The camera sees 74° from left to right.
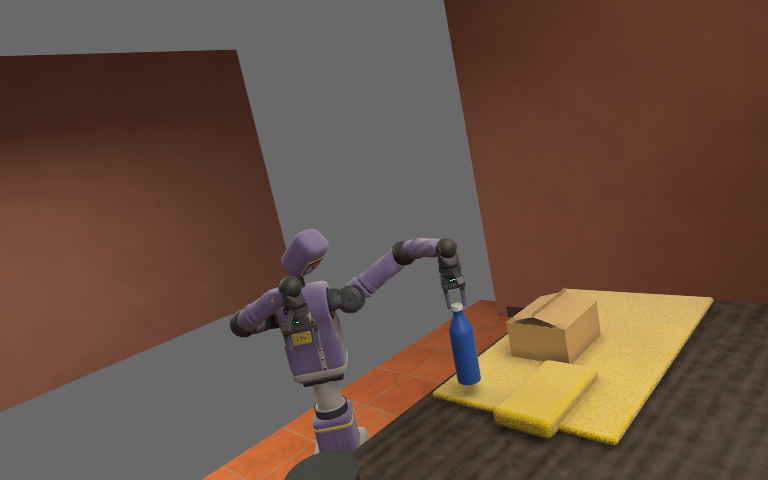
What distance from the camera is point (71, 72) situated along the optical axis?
17.107ft

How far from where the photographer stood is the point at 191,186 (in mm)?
6087

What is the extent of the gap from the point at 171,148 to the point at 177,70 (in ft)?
3.035

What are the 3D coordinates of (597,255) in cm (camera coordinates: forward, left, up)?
(377.3, -157.4, -11.4)

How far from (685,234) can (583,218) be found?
2.202ft

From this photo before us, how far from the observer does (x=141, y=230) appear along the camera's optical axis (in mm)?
5680

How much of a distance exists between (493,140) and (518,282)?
1202mm

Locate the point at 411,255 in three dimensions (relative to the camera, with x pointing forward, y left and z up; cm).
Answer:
(167.9, -9.0, -5.1)

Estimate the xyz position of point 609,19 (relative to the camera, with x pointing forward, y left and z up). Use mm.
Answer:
(3280, -1445, 1413)

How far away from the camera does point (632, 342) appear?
174.9 cm

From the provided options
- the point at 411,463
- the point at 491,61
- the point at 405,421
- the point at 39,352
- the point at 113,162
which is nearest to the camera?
the point at 411,463

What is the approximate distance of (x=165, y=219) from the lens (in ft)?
19.249

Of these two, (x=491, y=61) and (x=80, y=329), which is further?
(x=80, y=329)

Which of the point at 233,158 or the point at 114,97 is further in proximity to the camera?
the point at 233,158

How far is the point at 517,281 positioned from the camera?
14.166 ft

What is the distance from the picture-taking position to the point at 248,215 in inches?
260.47

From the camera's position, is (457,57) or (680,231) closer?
(680,231)

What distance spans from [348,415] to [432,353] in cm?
232.6

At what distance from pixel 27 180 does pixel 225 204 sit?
206.4 cm

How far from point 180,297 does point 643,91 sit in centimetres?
512.4

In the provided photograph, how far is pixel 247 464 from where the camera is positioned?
3.086 metres

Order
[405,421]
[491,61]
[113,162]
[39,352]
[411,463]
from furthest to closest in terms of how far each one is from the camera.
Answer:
1. [113,162]
2. [39,352]
3. [491,61]
4. [405,421]
5. [411,463]

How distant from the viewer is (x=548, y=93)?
3.686 metres
